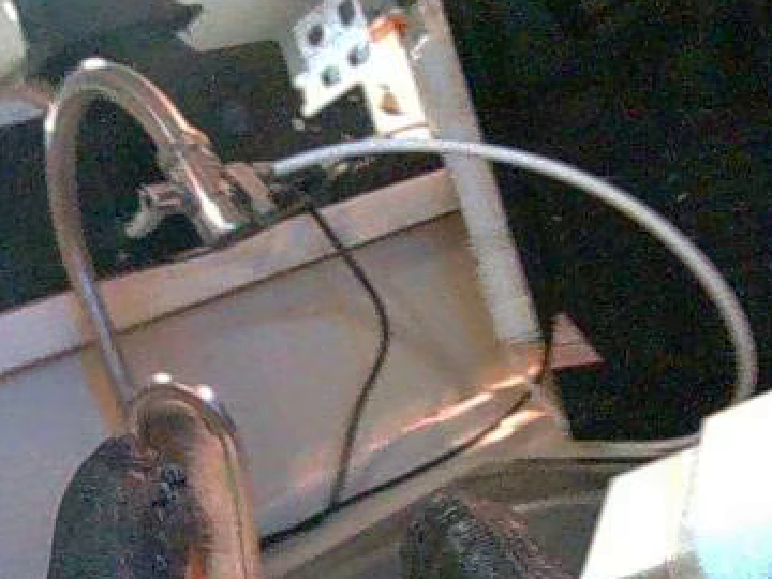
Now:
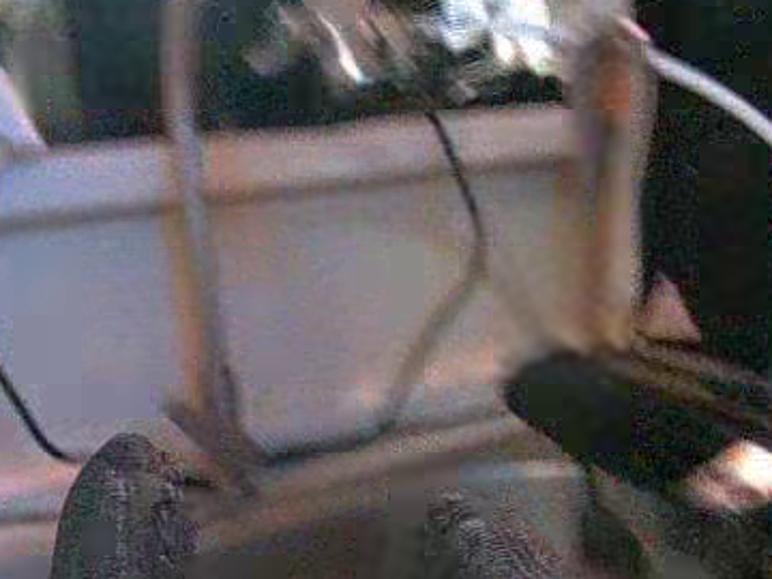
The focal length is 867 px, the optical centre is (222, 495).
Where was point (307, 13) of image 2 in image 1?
[166, 183]
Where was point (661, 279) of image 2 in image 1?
[557, 317]
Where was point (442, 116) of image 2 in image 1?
[318, 208]
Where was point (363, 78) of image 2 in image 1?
[227, 225]
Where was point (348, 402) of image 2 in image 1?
[294, 484]
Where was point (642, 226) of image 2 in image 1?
[525, 267]
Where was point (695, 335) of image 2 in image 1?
[599, 361]
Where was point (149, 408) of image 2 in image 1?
hidden
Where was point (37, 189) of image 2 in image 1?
out of view
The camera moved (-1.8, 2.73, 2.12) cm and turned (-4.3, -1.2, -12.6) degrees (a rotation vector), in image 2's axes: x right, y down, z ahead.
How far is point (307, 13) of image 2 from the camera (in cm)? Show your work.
In image 1: (166, 183)
Lens distortion: too large to triangulate
Estimated depth ~ 36.1 cm
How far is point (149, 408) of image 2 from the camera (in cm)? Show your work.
In image 1: hidden, so can't triangulate
Estimated depth ~ 58.9 cm
